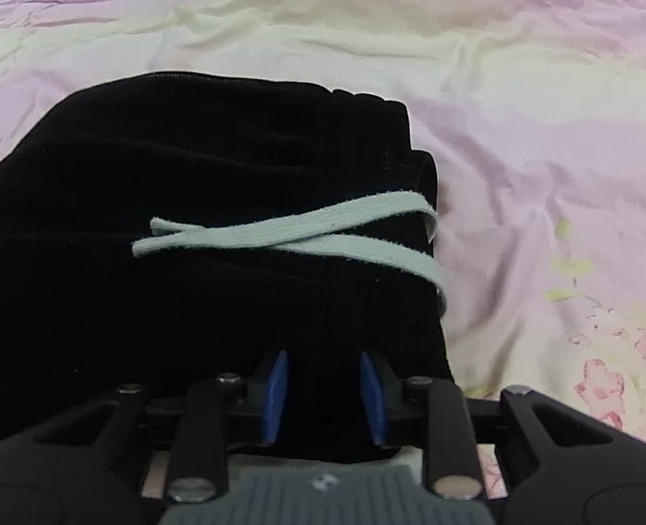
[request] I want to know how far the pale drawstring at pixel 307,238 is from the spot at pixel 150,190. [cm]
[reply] About 10.1cm.
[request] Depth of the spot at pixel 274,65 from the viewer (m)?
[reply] Estimated at 0.431m.
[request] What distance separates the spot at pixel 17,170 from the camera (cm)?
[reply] I'd estimate 25.4cm.
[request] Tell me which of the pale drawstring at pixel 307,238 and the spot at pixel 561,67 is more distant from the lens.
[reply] The spot at pixel 561,67 is farther.
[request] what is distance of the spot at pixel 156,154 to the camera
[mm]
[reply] Roughly 240mm.
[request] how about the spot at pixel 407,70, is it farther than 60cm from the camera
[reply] No.
